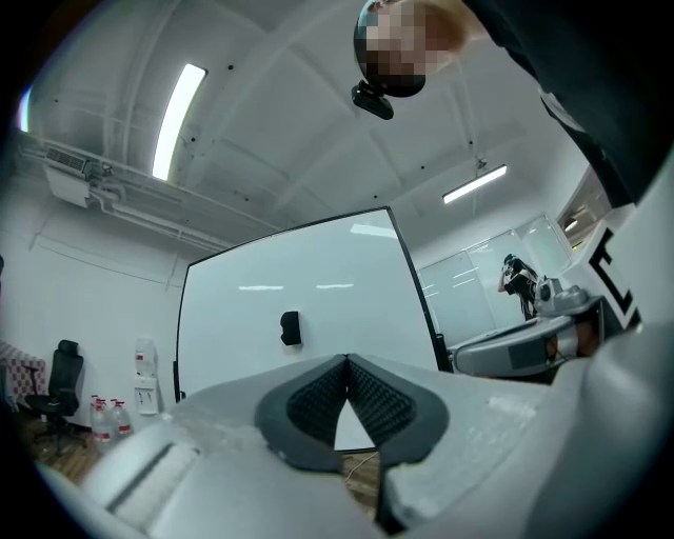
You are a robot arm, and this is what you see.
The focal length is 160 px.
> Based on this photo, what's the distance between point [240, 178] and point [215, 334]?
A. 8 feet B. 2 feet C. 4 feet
A. 8 feet
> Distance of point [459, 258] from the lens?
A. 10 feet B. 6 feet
A. 10 feet
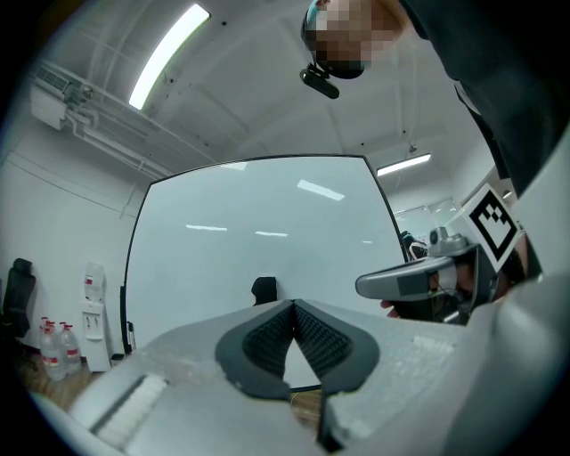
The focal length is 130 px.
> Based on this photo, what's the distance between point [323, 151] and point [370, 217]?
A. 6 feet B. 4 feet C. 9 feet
C. 9 feet
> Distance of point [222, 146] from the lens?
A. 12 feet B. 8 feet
B. 8 feet
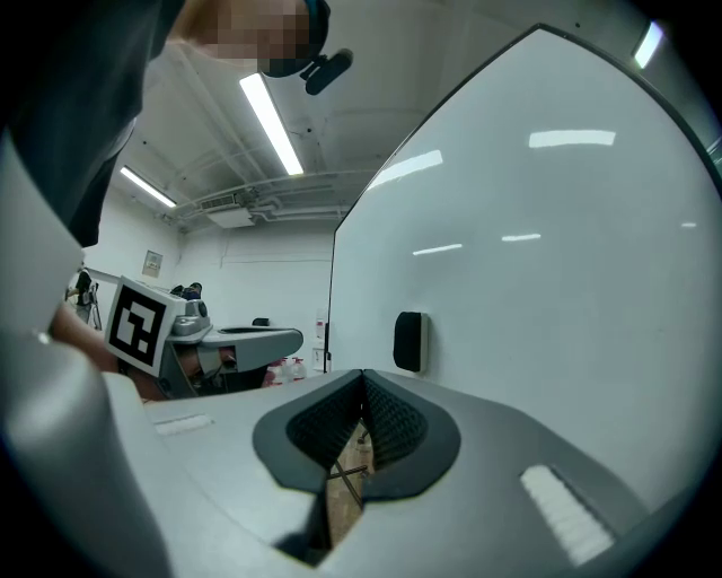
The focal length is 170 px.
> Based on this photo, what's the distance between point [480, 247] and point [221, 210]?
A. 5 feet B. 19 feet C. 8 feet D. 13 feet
D. 13 feet
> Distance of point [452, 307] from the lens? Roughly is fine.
1 foot.
